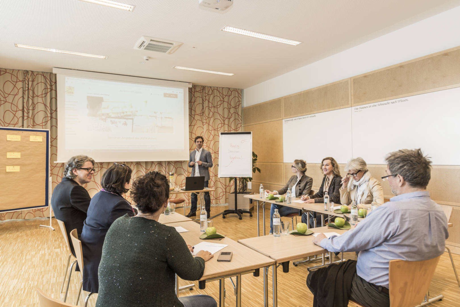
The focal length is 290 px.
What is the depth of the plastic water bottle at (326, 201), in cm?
333.4
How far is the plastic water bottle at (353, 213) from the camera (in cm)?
254.1
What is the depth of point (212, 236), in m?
2.223
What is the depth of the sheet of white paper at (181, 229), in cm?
249.8
